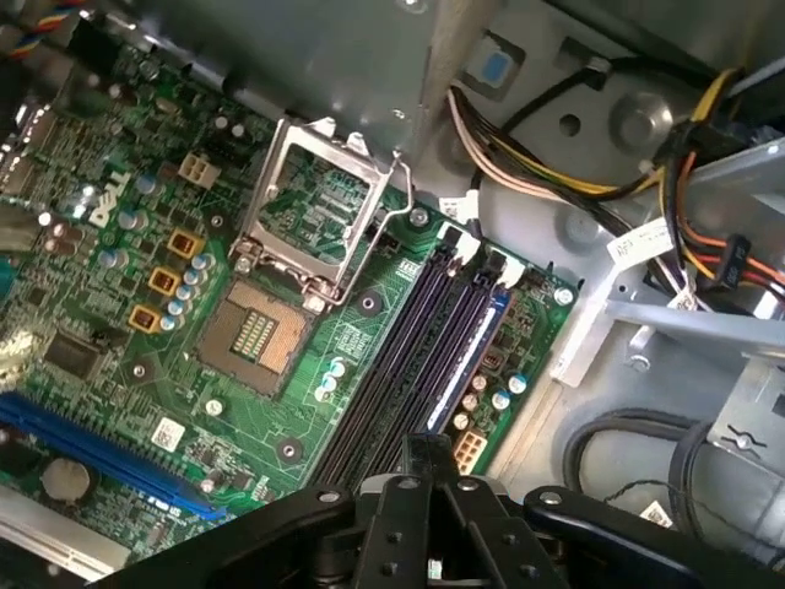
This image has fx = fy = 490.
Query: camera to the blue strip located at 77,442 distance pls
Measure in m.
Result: 0.206 m
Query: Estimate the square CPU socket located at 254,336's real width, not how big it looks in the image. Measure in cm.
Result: 4.1 cm
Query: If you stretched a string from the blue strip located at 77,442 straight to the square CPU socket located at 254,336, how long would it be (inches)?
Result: 3.4 in
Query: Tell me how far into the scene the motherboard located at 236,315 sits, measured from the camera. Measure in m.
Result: 0.211 m
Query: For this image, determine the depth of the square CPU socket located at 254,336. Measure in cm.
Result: 21.3 cm
